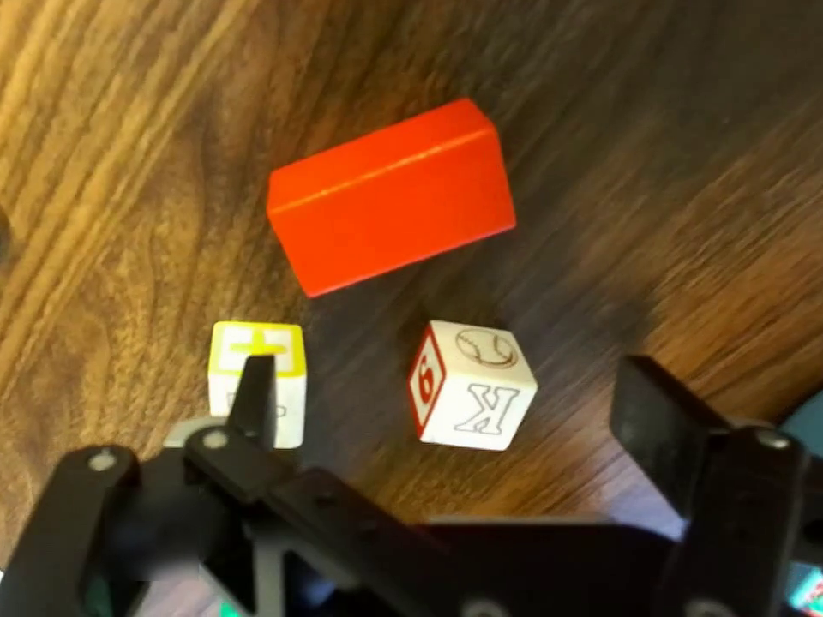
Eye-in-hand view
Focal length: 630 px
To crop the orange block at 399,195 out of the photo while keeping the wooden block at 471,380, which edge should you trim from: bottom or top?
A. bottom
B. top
B.
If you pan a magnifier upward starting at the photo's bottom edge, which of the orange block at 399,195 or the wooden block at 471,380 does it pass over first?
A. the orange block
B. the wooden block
B.
